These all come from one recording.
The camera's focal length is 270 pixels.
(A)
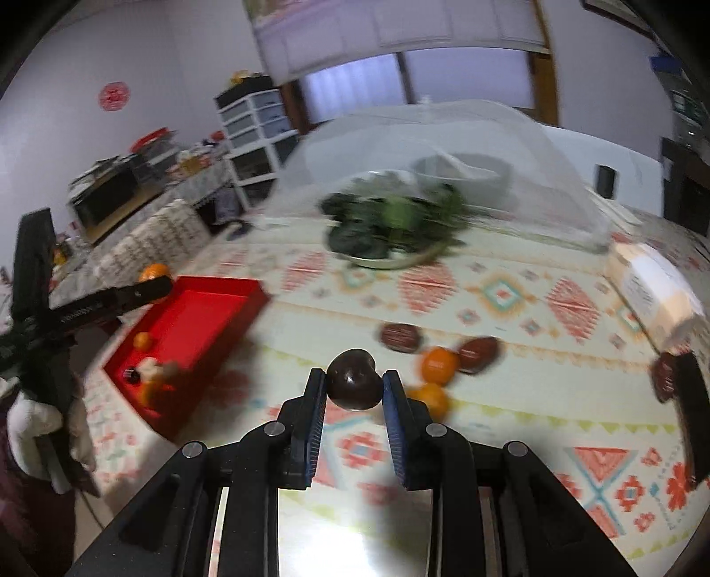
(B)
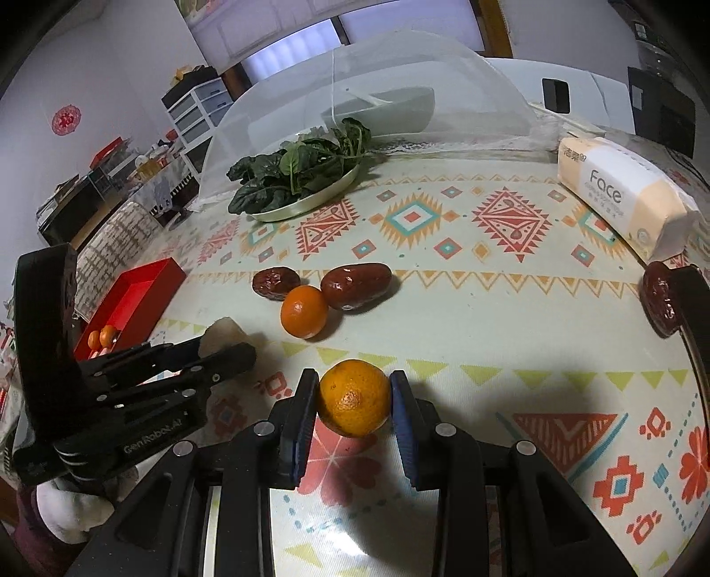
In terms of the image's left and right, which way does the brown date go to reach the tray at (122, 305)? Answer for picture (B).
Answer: Left.
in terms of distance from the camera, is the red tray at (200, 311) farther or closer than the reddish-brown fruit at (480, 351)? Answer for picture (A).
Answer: Farther.
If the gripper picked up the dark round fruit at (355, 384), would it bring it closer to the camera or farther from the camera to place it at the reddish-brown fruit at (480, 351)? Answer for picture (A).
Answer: Farther.
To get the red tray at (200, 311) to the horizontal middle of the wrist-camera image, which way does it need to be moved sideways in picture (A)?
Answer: Right.
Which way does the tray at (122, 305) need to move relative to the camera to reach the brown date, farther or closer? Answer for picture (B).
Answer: Closer.
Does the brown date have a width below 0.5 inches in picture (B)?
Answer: No.
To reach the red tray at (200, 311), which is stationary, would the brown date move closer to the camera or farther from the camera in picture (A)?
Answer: Farther.
